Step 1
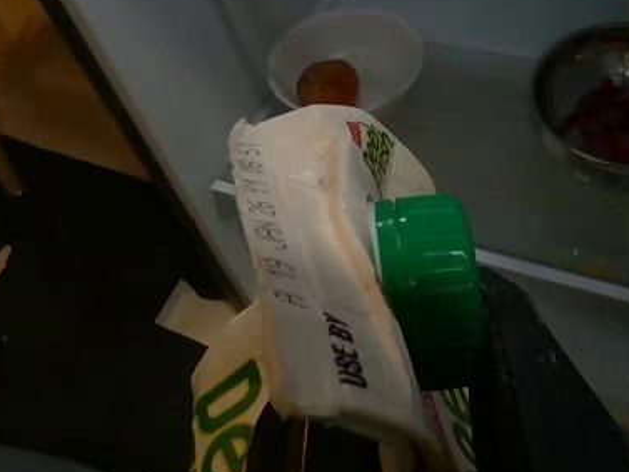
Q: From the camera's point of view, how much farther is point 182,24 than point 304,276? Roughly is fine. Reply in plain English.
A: Looks like 49 centimetres.
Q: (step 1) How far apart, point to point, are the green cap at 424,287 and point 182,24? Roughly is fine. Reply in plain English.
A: Straight line: 54 centimetres.
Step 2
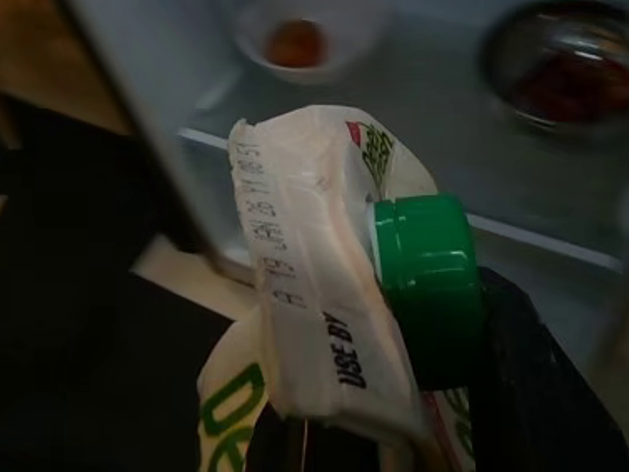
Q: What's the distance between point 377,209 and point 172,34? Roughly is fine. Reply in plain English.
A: 61 centimetres or so.
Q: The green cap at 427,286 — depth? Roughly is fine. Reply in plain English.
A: Around 8 centimetres.
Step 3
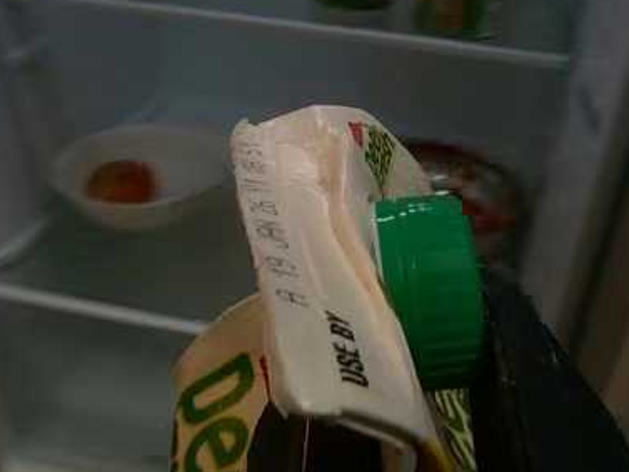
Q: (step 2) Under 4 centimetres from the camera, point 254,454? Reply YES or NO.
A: NO
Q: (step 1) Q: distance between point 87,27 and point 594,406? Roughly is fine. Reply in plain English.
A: Around 49 centimetres, point to point.
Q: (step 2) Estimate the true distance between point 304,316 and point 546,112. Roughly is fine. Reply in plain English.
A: 57 centimetres or so.
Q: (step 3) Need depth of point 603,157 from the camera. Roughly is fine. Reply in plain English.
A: Point 603,157 sits about 35 centimetres away.
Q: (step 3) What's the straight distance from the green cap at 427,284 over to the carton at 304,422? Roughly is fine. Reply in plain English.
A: Estimated: 2 centimetres.
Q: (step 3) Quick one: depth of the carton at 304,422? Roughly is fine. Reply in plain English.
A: 7 centimetres from the camera.
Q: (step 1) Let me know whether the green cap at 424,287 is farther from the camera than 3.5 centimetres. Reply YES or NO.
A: YES
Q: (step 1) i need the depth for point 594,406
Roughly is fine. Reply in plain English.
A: That's 7 centimetres.
